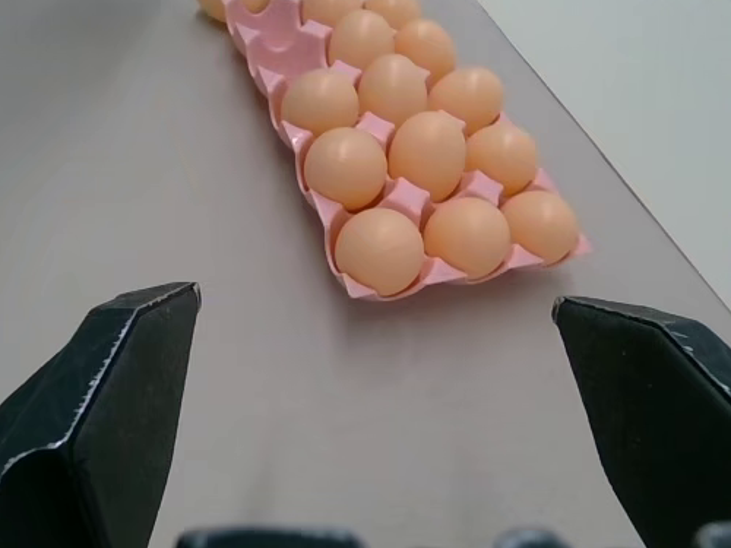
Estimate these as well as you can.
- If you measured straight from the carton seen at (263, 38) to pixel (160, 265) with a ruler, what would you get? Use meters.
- roughly 0.177 m
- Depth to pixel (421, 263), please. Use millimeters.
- roughly 253 mm
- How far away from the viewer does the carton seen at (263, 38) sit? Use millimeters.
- roughly 352 mm
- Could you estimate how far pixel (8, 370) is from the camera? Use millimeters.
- roughly 207 mm
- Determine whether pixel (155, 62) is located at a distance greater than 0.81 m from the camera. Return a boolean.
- false
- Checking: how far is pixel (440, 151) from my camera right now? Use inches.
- roughly 11.2 in
